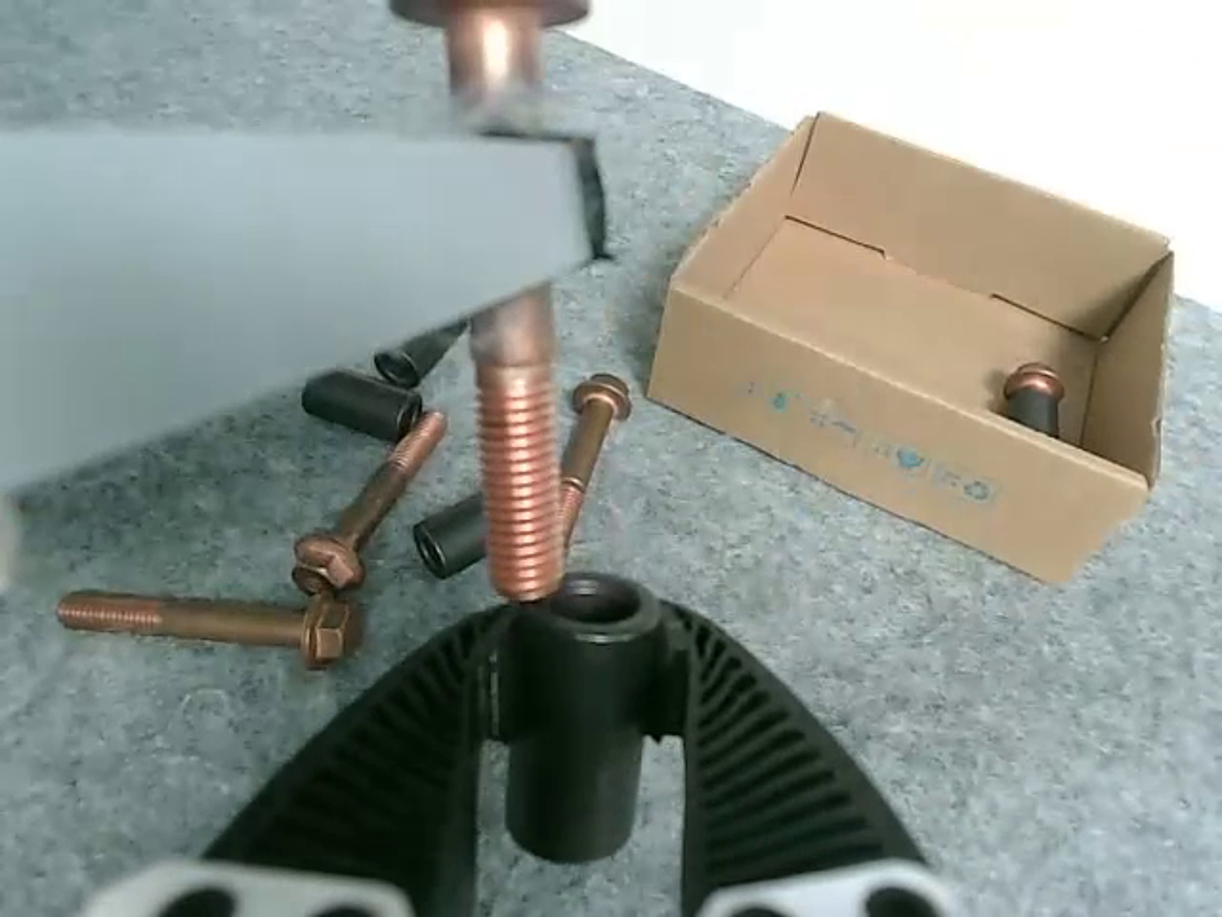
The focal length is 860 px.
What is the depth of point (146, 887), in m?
0.070
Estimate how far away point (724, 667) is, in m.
0.111
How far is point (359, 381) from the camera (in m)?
0.278
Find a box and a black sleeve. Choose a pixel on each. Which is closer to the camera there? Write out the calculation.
Box: pixel (879, 449), depth: about 27.7 cm
Black sleeve: pixel (573, 736), depth: about 11.3 cm
Depths: 11.3 < 27.7
Closer: black sleeve
